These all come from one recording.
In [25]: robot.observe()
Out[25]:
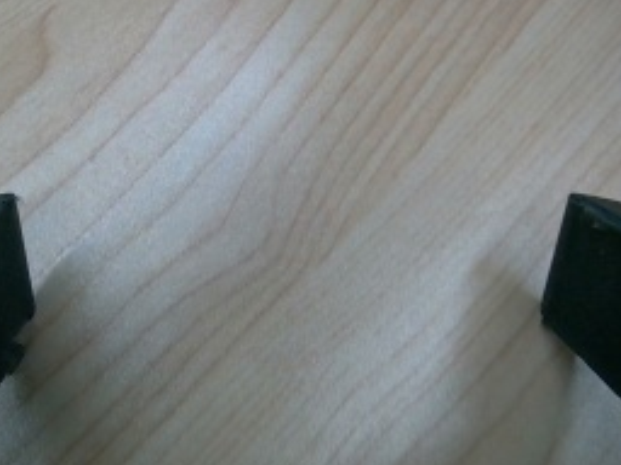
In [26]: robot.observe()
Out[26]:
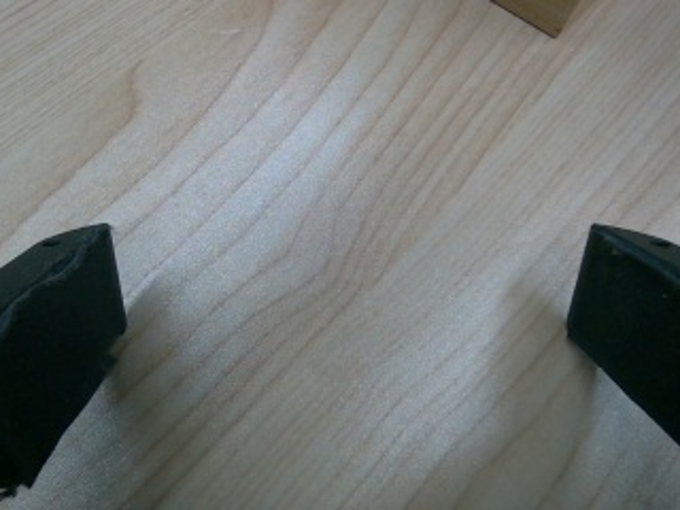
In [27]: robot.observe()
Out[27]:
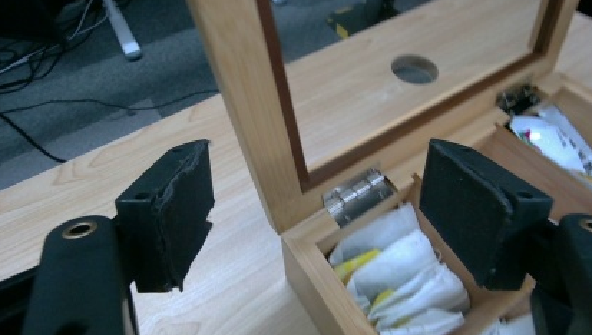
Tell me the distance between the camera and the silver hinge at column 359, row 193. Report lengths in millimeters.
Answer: 165 mm.
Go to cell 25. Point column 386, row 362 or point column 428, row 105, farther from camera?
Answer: Point column 428, row 105.
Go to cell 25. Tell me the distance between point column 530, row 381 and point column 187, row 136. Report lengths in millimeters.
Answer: 78 mm.
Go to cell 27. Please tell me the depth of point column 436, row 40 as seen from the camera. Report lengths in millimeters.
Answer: 364 mm.
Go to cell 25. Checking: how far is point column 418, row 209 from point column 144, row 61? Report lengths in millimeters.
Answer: 67 mm.
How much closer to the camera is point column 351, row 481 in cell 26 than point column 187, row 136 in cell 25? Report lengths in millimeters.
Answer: 22 mm.
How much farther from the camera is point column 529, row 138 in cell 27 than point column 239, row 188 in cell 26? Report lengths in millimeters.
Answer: 94 mm.
